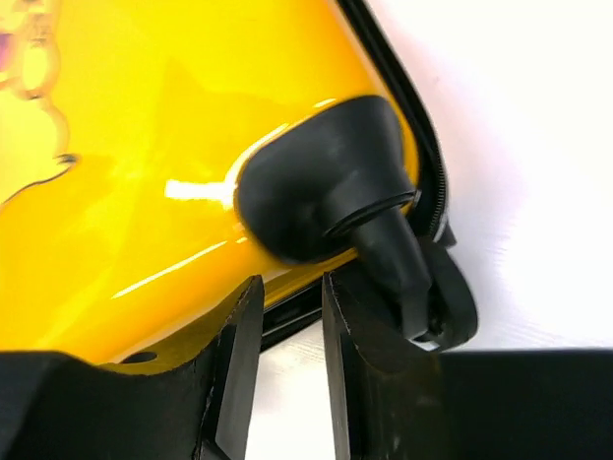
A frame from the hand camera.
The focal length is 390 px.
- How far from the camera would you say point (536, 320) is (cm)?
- Close to 28.4 centimeters.
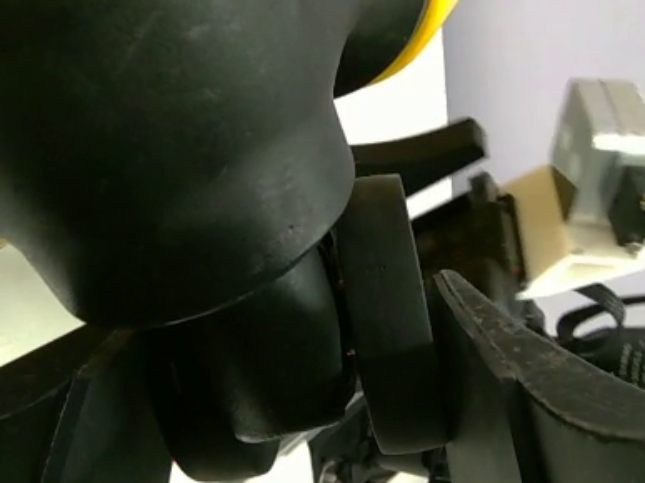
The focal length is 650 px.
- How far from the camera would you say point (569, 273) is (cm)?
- Close to 22.6 centimeters.
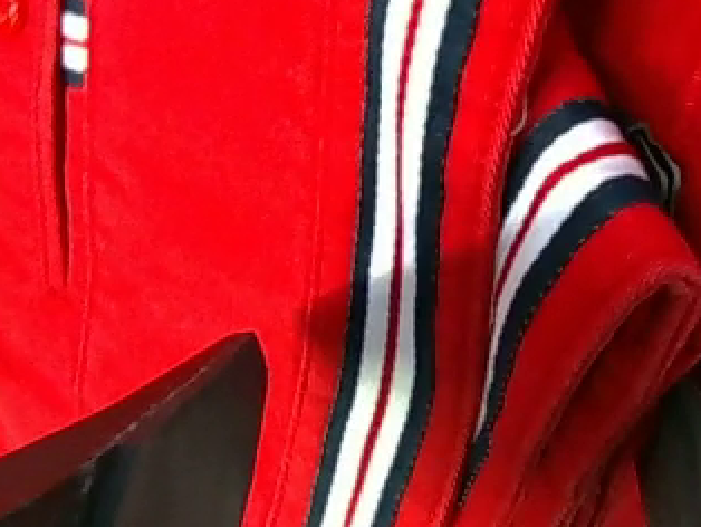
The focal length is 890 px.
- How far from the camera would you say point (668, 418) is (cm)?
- Close to 11.4 centimeters.
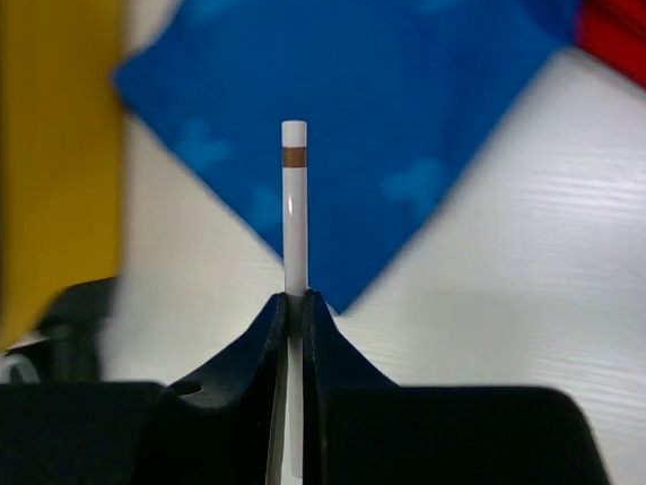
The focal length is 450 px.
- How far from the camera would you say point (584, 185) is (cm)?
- Close to 22.0 centimeters.
